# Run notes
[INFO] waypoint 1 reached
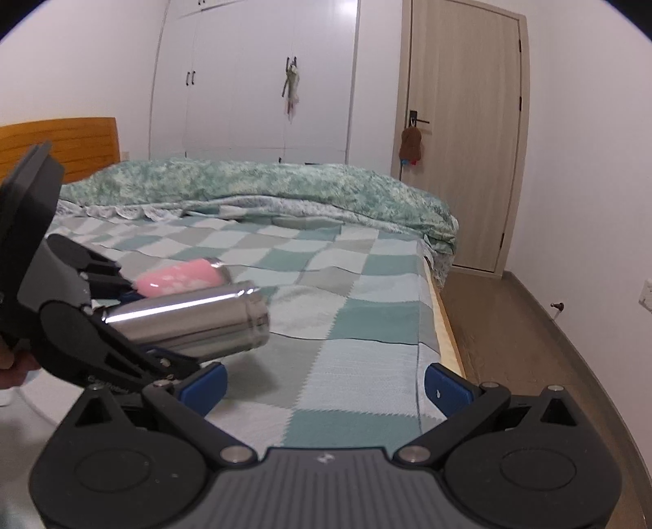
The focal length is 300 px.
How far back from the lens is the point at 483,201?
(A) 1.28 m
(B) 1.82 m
B
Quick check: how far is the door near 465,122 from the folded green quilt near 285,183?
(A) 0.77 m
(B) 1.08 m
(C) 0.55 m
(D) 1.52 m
D
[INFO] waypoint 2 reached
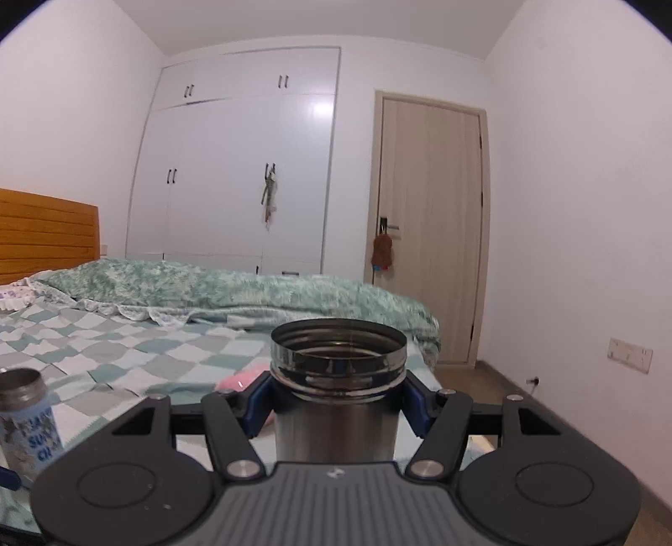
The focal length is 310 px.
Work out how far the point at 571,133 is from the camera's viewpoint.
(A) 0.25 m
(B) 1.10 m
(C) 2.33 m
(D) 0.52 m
B
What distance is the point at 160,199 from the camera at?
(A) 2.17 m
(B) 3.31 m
A
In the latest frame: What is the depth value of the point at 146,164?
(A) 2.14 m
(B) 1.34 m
A
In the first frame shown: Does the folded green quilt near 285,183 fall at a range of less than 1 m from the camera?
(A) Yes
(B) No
A
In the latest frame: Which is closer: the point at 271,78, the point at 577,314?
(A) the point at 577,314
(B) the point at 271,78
A
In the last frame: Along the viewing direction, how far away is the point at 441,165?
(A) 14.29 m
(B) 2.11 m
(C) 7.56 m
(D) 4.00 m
B
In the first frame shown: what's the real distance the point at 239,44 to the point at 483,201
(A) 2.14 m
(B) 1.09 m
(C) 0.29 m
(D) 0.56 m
A
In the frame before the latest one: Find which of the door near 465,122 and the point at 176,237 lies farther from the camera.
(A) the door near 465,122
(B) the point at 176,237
A
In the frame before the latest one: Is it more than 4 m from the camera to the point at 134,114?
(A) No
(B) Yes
A
